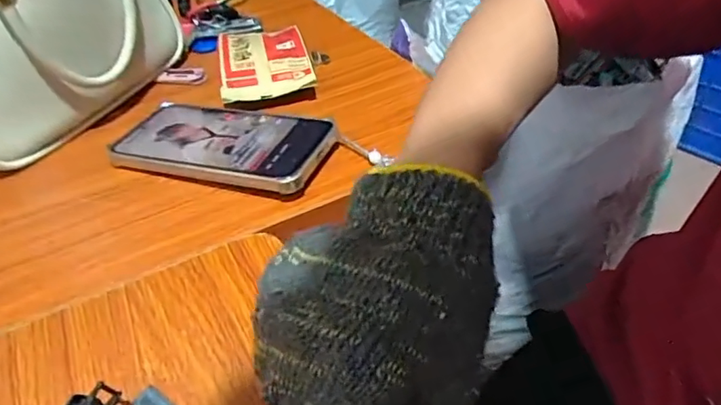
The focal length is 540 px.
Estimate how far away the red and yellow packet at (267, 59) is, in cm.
51.8
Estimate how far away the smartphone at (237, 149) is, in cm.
41.8
